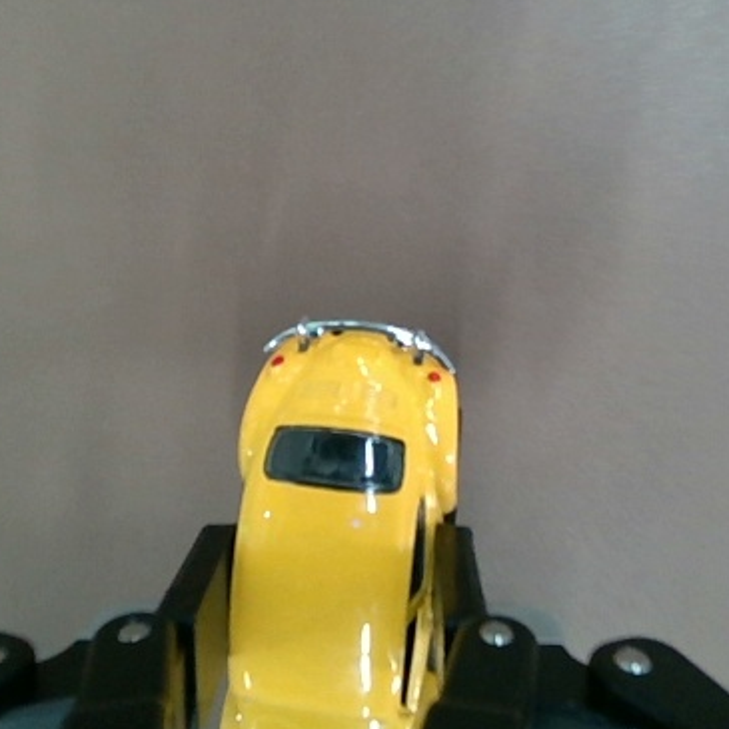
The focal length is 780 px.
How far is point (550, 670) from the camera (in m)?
0.114
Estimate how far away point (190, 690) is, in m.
0.123
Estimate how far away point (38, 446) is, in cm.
20.3
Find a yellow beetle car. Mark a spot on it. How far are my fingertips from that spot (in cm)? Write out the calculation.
Where the fingertips would meet: pixel (339, 572), depth: about 16.4 cm
Yellow beetle car: pixel (352, 416), depth: about 14.9 cm
Ahead = object depth - fingertip depth = 14.9 - 16.4 = -1.5 cm
Right of the fingertips: about 0.4 cm
Down from the fingertips: about -3.6 cm
Total distance = sqrt(ahead^2 + right^2 + down^2) = sqrt((-1.5)^2 + 0.4^2 + (-3.6)^2) = 3.9 cm
